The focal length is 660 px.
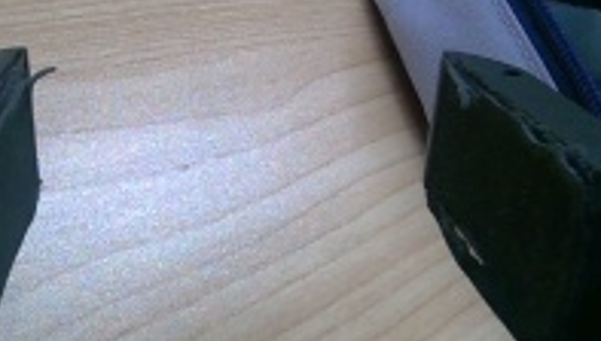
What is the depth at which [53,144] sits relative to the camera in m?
0.134

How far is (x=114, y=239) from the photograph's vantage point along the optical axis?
0.133 m

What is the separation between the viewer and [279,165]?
16.5 centimetres

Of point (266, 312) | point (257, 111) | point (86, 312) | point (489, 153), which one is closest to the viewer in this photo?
point (489, 153)

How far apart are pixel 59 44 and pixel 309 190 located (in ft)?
0.229

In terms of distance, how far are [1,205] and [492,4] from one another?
0.469 ft

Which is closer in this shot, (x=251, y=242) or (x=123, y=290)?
(x=123, y=290)

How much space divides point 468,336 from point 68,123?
109 mm

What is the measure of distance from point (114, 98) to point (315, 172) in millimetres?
54

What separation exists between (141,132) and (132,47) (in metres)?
0.023

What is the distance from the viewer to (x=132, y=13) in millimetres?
160

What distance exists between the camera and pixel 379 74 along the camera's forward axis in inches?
7.90

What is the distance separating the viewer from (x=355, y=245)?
0.167m

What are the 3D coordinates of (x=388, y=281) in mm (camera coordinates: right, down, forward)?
(20, 26, 168)

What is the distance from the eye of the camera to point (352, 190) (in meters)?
0.174

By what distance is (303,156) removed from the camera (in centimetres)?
17.0

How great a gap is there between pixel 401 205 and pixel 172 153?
0.212 ft

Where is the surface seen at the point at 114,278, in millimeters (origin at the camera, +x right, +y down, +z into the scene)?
(-37, 22, 130)

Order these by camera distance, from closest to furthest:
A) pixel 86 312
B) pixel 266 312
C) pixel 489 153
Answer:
pixel 489 153 → pixel 86 312 → pixel 266 312

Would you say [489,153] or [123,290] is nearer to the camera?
[489,153]

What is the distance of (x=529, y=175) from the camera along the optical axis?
0.281 ft

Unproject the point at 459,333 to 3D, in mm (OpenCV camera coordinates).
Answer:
(37, 39, 173)
